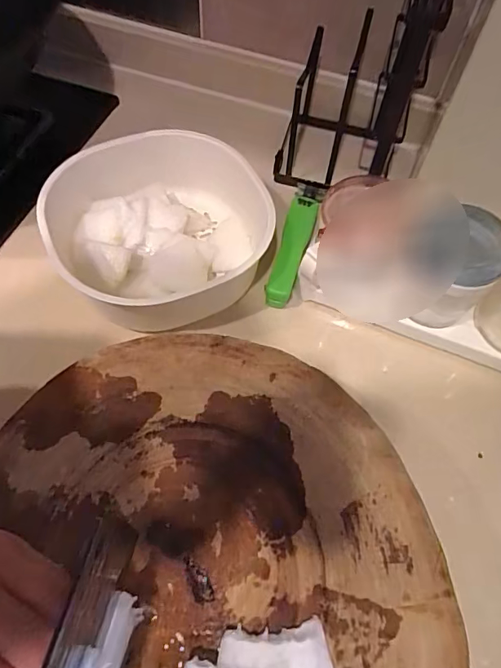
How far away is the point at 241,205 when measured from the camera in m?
0.517

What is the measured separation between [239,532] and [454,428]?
0.778ft

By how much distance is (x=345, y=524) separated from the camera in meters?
0.317

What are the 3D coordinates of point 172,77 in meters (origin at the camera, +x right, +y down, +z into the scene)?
(-0.111, -0.363, 0.662)

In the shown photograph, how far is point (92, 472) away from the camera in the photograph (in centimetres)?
32.7

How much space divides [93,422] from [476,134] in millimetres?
397

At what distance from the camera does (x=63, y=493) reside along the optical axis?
320 millimetres

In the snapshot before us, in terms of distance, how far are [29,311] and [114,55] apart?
1.359 ft

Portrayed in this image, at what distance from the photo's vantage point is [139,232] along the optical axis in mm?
497

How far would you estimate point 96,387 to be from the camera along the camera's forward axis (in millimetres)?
359

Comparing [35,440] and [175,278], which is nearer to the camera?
[35,440]

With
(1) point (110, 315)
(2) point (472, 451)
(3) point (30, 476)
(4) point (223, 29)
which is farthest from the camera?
(4) point (223, 29)

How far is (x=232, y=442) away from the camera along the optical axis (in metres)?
0.343

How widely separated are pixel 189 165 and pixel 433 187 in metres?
0.259

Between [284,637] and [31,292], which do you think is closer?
[284,637]

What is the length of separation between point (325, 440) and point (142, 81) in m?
0.595

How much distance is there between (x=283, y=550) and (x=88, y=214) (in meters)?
0.385

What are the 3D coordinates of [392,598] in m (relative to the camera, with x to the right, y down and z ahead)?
(0.089, 0.166, 0.298)

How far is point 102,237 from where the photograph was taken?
0.488 metres

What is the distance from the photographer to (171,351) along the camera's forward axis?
0.375 m

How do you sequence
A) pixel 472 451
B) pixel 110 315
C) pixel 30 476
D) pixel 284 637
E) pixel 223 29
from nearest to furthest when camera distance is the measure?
1. pixel 284 637
2. pixel 30 476
3. pixel 472 451
4. pixel 110 315
5. pixel 223 29

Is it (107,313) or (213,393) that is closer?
(213,393)

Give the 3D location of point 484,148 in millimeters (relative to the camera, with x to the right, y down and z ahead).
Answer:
(211, -167, 420)
